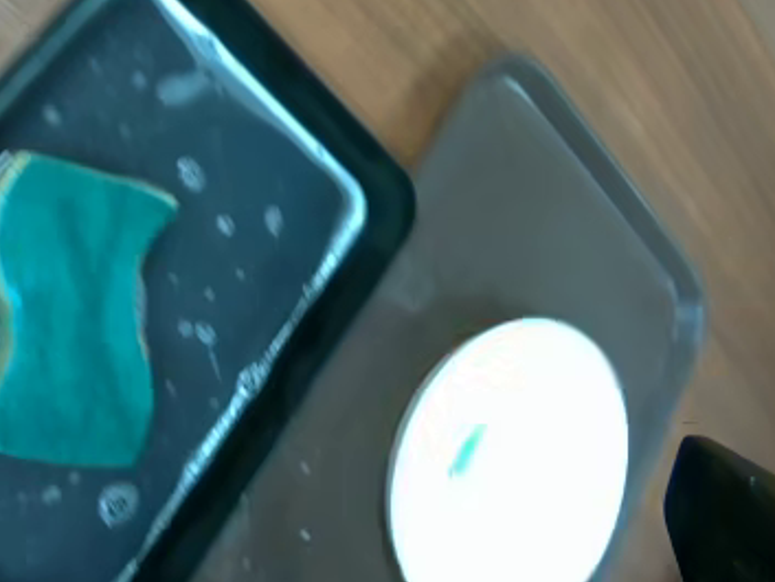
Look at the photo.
How far does the hand need to go straight ahead to be even with the sponge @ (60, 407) (inches)?
6.4
left or right for the sponge
left
